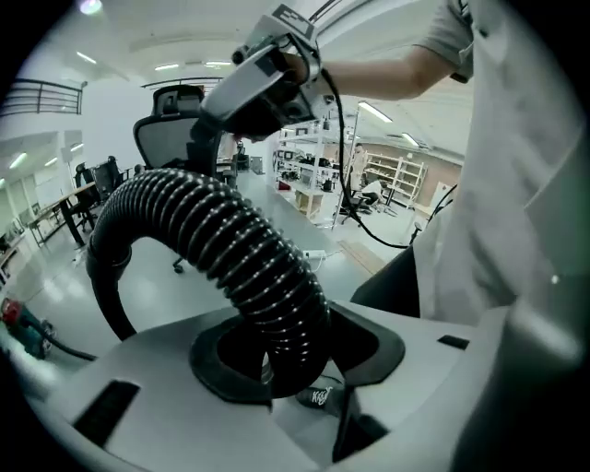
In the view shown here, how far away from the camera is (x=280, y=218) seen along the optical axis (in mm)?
1980

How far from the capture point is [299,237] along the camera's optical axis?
160.1cm

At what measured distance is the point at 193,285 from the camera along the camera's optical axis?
0.874 metres

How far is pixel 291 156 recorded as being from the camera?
2257mm

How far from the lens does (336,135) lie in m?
1.603

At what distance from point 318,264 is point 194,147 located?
1267 millimetres

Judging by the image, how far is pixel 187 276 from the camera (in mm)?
930

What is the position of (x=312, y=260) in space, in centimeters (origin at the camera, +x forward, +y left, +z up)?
(126.9, -15.4, -25.5)

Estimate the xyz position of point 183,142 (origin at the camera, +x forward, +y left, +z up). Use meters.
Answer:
(0.546, 0.594, 0.484)

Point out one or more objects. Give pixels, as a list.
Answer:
- hose (230, 244)

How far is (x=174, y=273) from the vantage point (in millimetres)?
916

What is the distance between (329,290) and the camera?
3.351ft

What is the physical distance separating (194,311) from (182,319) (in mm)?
96
